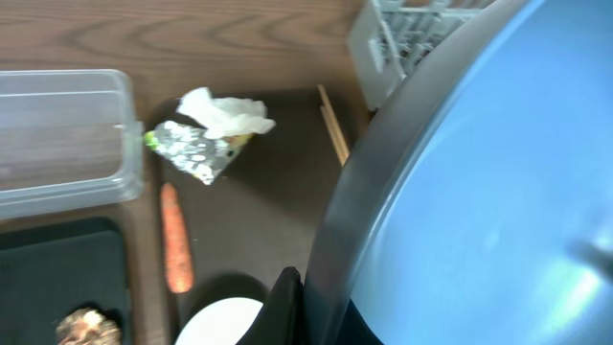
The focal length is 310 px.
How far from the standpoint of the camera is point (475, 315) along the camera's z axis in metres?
0.153

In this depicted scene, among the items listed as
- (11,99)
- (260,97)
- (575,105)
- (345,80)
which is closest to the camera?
(575,105)

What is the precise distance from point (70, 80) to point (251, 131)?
0.210 meters

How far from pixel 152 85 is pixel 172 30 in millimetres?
106

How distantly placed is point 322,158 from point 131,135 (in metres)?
0.250

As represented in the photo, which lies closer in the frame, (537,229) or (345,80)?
(537,229)

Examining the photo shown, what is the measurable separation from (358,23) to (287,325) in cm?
54.5

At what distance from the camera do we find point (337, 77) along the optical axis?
20.88 inches

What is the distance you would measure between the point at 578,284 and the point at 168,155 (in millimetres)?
410

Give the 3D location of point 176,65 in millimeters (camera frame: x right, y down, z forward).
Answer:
(-199, -161, 466)

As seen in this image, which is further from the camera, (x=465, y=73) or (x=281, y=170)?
(x=281, y=170)

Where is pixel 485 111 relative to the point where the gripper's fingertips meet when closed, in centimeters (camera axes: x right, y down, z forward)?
(6.3, -5.5, 1.4)

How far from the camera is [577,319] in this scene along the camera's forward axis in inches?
6.48

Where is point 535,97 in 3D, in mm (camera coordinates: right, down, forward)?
(84, -28, 114)

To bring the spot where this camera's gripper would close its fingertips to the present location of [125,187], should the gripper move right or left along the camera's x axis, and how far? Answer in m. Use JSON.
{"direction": "left", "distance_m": 0.205}

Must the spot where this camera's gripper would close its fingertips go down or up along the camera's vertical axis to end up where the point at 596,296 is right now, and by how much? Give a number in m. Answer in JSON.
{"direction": "down", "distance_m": 0.031}

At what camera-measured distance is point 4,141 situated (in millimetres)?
374

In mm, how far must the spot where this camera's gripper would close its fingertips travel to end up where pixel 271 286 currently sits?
320

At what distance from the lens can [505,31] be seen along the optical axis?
6.3 cm

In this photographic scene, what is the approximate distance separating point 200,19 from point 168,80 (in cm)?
12.6

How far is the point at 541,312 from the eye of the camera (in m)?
0.164

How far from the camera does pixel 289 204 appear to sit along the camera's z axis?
432mm

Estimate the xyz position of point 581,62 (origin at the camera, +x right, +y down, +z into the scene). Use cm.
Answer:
(9.6, -3.9, 10.8)

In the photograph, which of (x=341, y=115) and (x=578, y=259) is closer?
(x=578, y=259)

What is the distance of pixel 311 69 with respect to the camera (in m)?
0.523

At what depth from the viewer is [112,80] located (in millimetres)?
339

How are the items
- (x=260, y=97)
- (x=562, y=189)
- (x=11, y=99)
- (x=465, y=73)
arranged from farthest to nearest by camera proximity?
(x=260, y=97) → (x=11, y=99) → (x=562, y=189) → (x=465, y=73)
